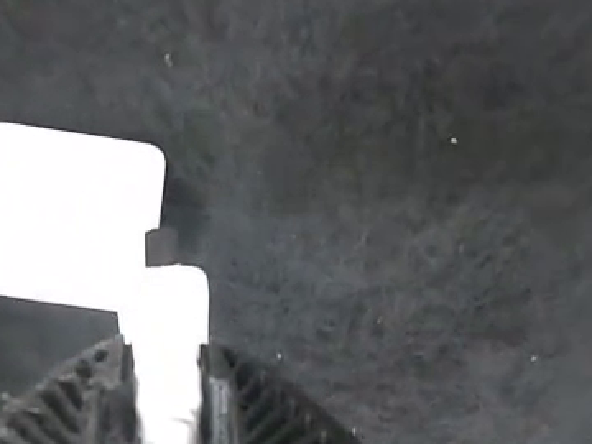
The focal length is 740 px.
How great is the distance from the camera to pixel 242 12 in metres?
0.13

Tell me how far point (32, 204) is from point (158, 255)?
27 mm

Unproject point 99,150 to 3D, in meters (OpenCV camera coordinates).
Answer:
(-0.038, -0.014, 0.142)

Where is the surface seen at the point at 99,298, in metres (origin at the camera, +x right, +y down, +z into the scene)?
(-0.039, 0.015, 0.146)

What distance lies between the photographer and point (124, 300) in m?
0.14

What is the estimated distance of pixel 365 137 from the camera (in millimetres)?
150

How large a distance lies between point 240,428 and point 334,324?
7.3 cm

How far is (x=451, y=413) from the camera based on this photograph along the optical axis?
0.650ft

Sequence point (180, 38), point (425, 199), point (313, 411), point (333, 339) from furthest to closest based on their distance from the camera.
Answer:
1. point (333, 339)
2. point (425, 199)
3. point (180, 38)
4. point (313, 411)

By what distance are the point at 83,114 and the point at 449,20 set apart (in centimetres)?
7.0

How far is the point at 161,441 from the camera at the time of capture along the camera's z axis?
0.12 m

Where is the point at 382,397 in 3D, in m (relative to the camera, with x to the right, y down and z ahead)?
(0.022, 0.045, 0.193)

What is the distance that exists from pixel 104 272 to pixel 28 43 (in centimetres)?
4.5

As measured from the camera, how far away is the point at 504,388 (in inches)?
7.64

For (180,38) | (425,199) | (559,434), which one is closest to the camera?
(180,38)

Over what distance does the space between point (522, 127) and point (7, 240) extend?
10.2 cm

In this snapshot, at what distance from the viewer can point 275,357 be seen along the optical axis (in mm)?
183

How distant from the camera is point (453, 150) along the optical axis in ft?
0.50

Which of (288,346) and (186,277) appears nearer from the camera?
(186,277)

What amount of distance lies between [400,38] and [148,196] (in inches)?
2.12

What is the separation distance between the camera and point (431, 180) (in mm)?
157

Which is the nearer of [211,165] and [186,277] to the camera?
[186,277]

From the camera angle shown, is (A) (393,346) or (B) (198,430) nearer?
(B) (198,430)
